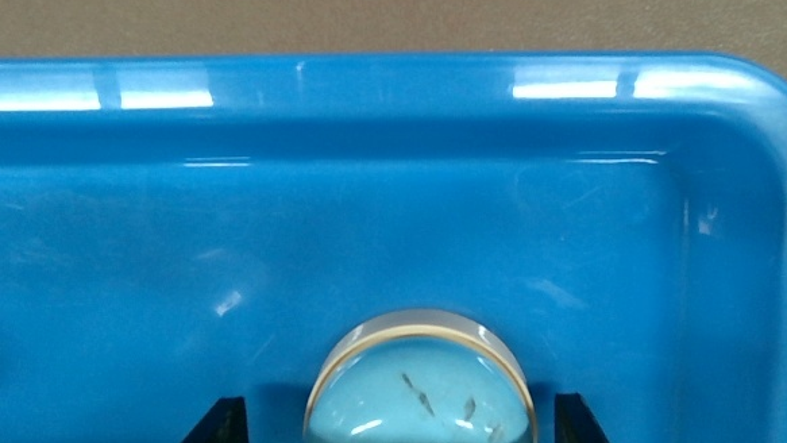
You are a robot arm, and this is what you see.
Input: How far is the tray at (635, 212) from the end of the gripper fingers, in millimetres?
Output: I'd put it at 92 mm.
